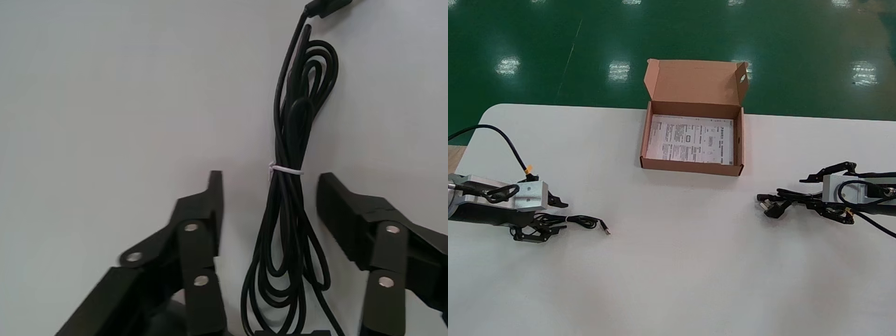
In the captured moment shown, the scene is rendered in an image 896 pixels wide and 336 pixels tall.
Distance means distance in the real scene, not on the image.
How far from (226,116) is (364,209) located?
0.276ft

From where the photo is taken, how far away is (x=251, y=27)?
0.568 ft

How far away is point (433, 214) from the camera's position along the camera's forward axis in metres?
0.14

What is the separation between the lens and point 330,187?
14.0 centimetres

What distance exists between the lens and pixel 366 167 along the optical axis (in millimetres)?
153

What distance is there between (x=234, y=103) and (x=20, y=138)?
0.434 feet

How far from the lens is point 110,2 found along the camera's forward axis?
19.8cm

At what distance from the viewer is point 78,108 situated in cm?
20.0

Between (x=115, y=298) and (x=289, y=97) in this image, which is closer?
(x=115, y=298)

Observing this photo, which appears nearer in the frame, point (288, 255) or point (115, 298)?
point (115, 298)

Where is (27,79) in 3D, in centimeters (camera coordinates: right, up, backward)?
(-11.7, 5.3, -21.1)

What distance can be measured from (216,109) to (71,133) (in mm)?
87

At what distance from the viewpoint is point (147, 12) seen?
19.1 centimetres

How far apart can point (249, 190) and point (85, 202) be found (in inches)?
3.69

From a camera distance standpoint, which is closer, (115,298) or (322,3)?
(115,298)

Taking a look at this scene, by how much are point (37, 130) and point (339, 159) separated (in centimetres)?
17.2

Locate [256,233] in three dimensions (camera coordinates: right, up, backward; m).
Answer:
(0.016, -0.033, -0.167)

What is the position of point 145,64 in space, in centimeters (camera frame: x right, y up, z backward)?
(-4.2, 5.6, -18.9)

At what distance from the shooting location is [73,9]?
204 mm

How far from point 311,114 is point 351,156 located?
0.03m

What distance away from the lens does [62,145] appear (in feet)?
0.66
